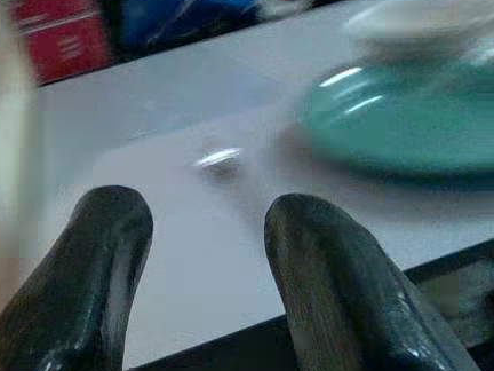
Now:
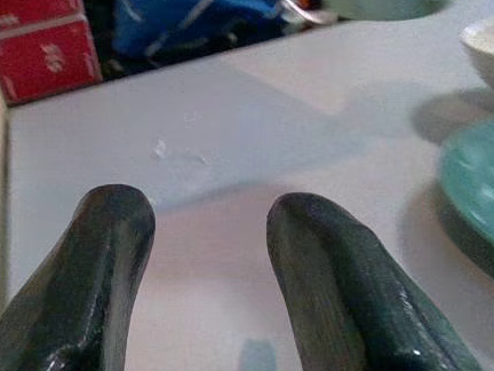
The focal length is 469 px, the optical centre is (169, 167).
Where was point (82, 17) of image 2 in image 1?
[94, 15]
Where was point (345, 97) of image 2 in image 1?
[288, 67]
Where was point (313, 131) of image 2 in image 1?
[256, 91]
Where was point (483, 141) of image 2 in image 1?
[343, 84]
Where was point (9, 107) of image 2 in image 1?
[39, 87]
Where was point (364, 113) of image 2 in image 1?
[296, 77]
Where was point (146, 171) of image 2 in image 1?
[133, 122]
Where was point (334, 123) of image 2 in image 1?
[272, 85]
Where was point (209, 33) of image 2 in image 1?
[199, 23]
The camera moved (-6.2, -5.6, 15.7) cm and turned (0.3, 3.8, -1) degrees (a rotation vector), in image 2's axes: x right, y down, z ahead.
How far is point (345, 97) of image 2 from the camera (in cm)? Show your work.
Same point in image 1: (288, 67)
Lens distortion: small
Without the rotation = (288, 67) rotated by (-0.3, -3.8, 1) degrees = (257, 73)
Parallax in x = 257 − 345 = -88 px
Pixels from centre = 257 − 169 = 88 px
Depth = (focal length × move right − pixels from centre × move ahead) ÷ parallax = (469 × (-6.2) − 88 × 15.7) ÷ (-88) = (-2907.8 − 1381.6) ÷ (-88) = -4289.4 ÷ (-88) = 48.7 cm
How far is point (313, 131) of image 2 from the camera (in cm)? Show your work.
Same point in image 1: (256, 91)
Lens distortion: small
Without the rotation = (256, 91) rotated by (-0.3, -3.8, 1) degrees = (225, 96)
Parallax in x = 225 − 313 = -88 px
Pixels from centre = 225 − 169 = 56 px
Depth = (focal length × move right − pixels from centre × move ahead) ÷ parallax = (469 × (-6.2) − 56 × 15.7) ÷ (-88) = (-2907.8 − 879.2) ÷ (-88) = -3787 ÷ (-88) = 43.0 cm
